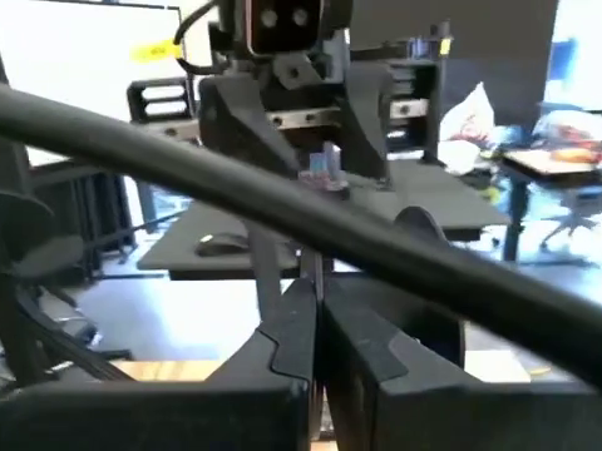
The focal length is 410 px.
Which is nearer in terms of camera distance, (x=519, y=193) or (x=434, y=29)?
(x=434, y=29)

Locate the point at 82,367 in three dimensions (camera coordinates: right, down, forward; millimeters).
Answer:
(-309, 201, 547)

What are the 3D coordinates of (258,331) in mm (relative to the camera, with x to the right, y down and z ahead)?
(-8, 19, 73)

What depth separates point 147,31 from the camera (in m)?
2.65

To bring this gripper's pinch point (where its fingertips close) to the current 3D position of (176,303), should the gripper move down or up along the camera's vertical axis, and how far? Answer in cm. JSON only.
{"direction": "down", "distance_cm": 45.9}

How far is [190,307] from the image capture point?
2378mm

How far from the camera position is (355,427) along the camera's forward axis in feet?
0.23

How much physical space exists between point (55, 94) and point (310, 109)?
8.508ft

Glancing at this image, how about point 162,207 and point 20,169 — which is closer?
point 20,169

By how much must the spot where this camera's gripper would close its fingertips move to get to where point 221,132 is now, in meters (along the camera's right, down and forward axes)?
(-0.044, -0.066, 0.092)

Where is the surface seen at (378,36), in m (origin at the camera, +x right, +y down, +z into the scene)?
(0.553, -1.367, 2.948)

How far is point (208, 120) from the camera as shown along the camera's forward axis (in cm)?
20.7

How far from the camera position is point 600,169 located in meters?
1.80

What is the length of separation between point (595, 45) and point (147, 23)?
3.23 meters

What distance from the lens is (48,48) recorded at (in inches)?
86.15

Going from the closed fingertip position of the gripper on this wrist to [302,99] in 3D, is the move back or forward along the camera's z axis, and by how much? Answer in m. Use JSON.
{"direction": "forward", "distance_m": 0.126}

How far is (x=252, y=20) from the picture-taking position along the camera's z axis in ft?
0.73

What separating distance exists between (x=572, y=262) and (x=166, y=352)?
2634 mm

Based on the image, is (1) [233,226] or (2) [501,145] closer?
(1) [233,226]

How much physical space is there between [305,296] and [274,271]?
0.48 meters

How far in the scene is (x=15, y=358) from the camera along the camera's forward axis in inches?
21.08

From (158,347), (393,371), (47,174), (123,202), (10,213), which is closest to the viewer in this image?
(393,371)

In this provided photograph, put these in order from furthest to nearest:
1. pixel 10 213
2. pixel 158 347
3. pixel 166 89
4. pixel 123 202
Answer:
pixel 123 202
pixel 158 347
pixel 10 213
pixel 166 89

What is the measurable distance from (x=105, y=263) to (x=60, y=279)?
0.34 metres

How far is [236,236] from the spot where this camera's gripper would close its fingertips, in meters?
0.84

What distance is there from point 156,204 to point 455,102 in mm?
2446

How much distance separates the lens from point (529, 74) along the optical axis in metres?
3.02
